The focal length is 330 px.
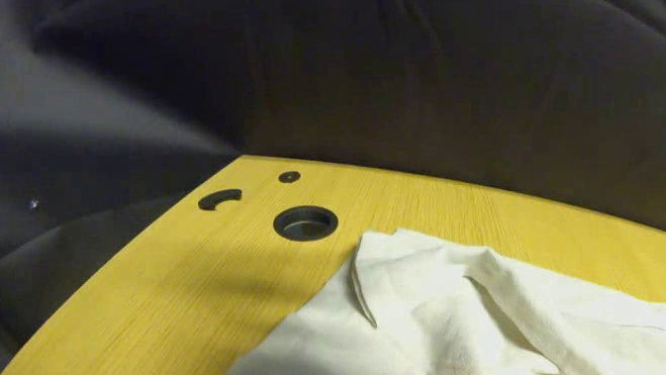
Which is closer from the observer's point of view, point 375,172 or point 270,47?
point 270,47

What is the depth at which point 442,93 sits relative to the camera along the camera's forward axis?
27.1 cm

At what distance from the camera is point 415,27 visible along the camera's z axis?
0.757ft

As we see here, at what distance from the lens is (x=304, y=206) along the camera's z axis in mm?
296

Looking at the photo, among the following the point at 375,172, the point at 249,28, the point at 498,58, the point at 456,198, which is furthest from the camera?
the point at 375,172

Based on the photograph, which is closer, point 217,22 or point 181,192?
point 217,22

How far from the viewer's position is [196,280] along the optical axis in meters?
0.202

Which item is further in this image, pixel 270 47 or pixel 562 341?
pixel 270 47

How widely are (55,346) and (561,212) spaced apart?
0.478 m

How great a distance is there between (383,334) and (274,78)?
0.889 feet

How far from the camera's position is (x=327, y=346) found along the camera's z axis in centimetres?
14.7

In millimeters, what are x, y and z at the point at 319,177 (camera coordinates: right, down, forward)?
(-14, -13, 359)

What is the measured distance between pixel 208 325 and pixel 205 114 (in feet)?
0.924

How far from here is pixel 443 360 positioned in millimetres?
136

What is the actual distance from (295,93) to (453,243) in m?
0.214

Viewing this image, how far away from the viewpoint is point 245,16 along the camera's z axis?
0.252 m

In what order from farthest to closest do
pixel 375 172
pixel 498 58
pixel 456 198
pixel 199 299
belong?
1. pixel 375 172
2. pixel 456 198
3. pixel 498 58
4. pixel 199 299

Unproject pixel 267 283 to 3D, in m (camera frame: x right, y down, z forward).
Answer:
(-0.044, 0.071, 0.201)

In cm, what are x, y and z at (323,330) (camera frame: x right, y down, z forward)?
(-0.5, 8.6, 15.8)

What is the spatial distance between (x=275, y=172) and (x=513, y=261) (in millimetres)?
274

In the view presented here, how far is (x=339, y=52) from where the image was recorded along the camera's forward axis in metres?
0.266

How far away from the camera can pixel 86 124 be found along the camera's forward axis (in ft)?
1.073

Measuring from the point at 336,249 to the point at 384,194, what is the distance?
0.348 feet
